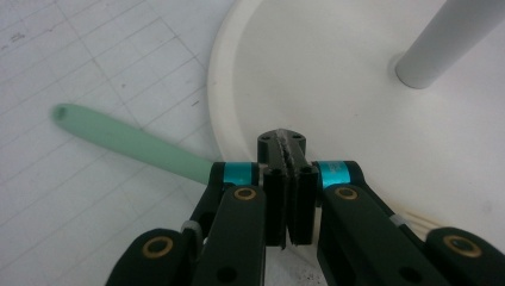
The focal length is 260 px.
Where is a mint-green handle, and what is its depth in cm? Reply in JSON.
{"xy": [86, 123], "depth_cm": 14.0}
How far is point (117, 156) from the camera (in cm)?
13.3
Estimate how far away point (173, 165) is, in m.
0.130
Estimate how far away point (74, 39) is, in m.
0.160
